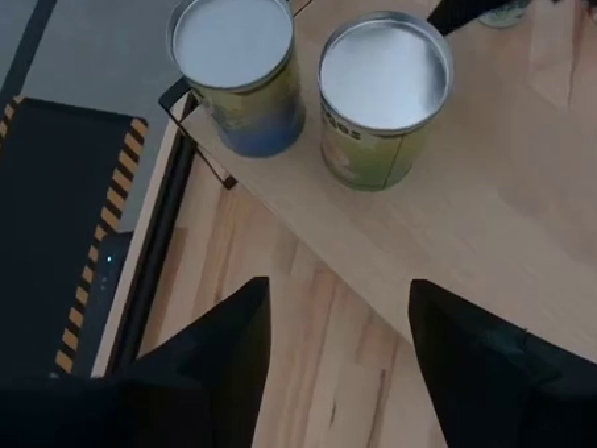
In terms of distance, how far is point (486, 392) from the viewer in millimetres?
69

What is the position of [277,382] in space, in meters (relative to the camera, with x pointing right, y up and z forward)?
(-0.020, -0.154, 0.411)

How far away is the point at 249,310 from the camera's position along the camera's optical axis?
84mm

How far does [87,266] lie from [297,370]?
3.628 ft

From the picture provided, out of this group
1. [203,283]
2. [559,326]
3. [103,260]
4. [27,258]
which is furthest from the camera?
[27,258]

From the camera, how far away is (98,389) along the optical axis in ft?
0.12

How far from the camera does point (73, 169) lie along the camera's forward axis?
1392mm

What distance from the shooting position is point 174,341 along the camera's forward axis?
0.07 meters

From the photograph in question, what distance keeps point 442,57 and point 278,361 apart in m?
0.31

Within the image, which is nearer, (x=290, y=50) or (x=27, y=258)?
(x=290, y=50)

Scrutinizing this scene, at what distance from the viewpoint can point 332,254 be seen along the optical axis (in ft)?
0.96

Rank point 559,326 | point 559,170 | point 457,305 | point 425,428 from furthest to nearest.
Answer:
1. point 425,428
2. point 559,170
3. point 559,326
4. point 457,305

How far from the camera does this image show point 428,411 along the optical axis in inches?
15.55

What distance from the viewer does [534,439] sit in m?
0.06

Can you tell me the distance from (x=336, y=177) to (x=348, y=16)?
13.5 centimetres

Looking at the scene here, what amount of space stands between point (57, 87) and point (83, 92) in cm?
10.1

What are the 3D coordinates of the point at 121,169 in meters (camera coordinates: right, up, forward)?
(-0.564, 0.175, 1.379)

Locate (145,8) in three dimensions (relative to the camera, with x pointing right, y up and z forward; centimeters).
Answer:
(-54.4, 76.7, 153.1)

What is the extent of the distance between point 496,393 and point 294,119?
0.24 metres

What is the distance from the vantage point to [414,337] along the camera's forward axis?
10.0 centimetres

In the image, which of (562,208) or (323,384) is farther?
(323,384)

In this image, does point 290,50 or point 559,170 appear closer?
point 290,50

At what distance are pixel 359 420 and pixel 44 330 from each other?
1207 mm
